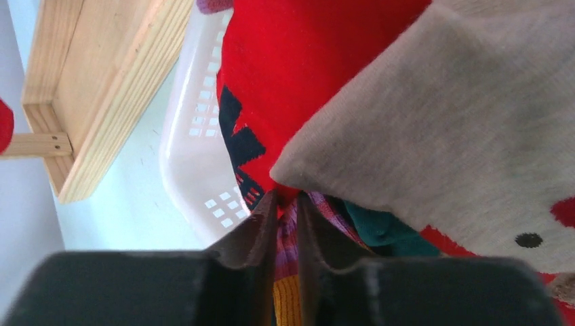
Say the depth of pixel 552,282.
(A) 9.7 centimeters (B) 16.2 centimeters (C) 5.8 centimeters
A
What's the depth of pixel 68,244 in this frame?
(A) 72.8 centimeters (B) 113.6 centimeters
A
what is distance of pixel 373,164 to the camera
(A) 4.3 centimeters (B) 2.5 centimeters (C) 1.4 centimeters (D) 7.5 centimeters
D
Which is closest to the camera between pixel 284,81 and pixel 329,203?
(A) pixel 329,203 (B) pixel 284,81
B
What's the distance to pixel 508,219 from the camera position?
(A) 2.4 centimeters (B) 8.5 centimeters (C) 5.6 centimeters (D) 3.7 centimeters
B
